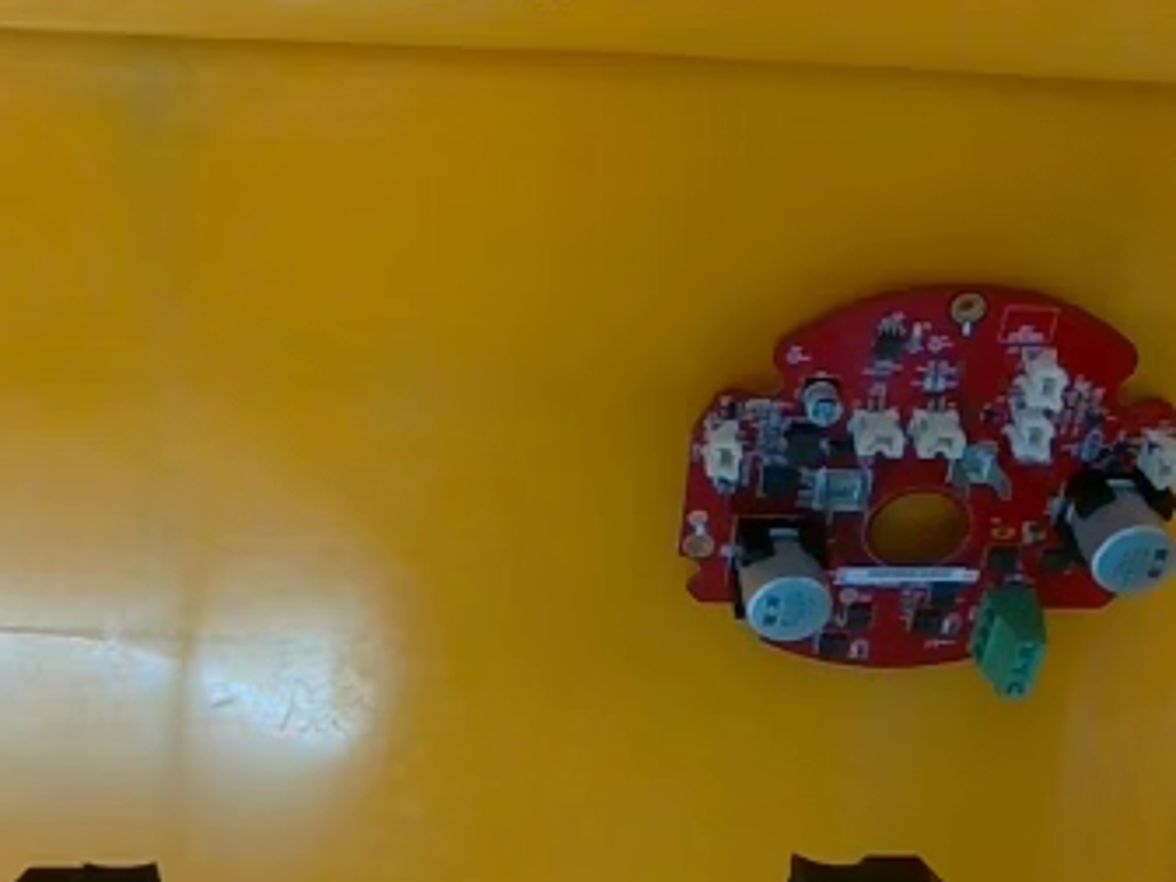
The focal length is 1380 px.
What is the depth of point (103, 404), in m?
0.264
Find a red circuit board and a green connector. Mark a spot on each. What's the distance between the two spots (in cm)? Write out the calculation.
Red circuit board: at (946, 365), depth ≈ 24.7 cm
Green connector: at (1009, 635), depth ≈ 26.6 cm
Difference in the image plane ≈ 5.7 cm
Depth difference = 26.6 - 24.7 = 1.9 cm
Straight-line distance = √(difference in the image plane² + depth difference²) = √(5.7² + 1.9²) = 6.0 cm
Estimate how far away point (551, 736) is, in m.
0.292
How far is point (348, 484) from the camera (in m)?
0.270
